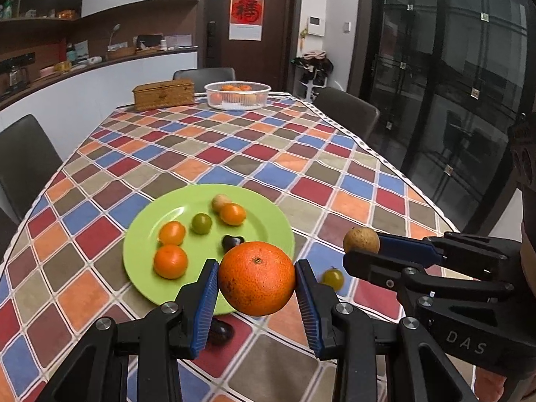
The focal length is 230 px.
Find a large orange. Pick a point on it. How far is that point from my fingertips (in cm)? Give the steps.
Where the fingertips would meet: pixel (256, 267), depth ≈ 13.1 cm
Large orange: pixel (255, 274), depth ≈ 10.4 cm
Ahead = object depth − fingertip depth = 10.4 − 13.1 = -2.7 cm
Right of the fingertips ≈ 0.0 cm
Down from the fingertips ≈ -0.4 cm
Straight-line distance = √(ahead² + right² + down²) = √((-2.7)² + 0.0² + (-0.4)²) = 2.7 cm
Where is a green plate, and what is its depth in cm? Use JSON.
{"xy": [266, 223], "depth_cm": 31.5}
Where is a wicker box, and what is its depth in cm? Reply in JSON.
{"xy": [175, 92], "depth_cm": 79.5}
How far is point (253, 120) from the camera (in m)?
0.700
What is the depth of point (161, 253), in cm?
23.4
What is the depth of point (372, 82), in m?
1.553
